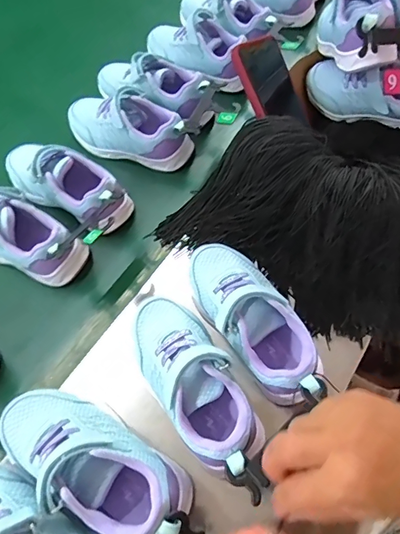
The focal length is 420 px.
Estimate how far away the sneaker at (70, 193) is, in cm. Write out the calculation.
Opposite edges: (7, 154), (133, 211)
Actual size parallel to the image plane ~ 17.1 cm
Size in pixels = sqrt((133 - 7)**2 + (211 - 154)**2) = 138 px
Depth = focal length * actual size / size in pixels = 420 * 17.1 / 138 = 52.0 cm
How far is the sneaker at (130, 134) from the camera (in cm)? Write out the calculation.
Opposite edges: (67, 115), (194, 144)
Actual size parallel to the image plane ~ 17.6 cm
Size in pixels = sqrt((194 - 67)**2 + (144 - 115)**2) = 130 px
Depth = focal length * actual size / size in pixels = 420 * 17.6 / 130 = 56.9 cm
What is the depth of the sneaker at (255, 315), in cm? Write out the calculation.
Opposite edges: (190, 256), (303, 398)
Actual size parallel to the image plane ~ 17.3 cm
Size in pixels = sqrt((303 - 190)**2 + (398 - 256)**2) = 181 px
Depth = focal length * actual size / size in pixels = 420 * 17.3 / 181 = 40.1 cm
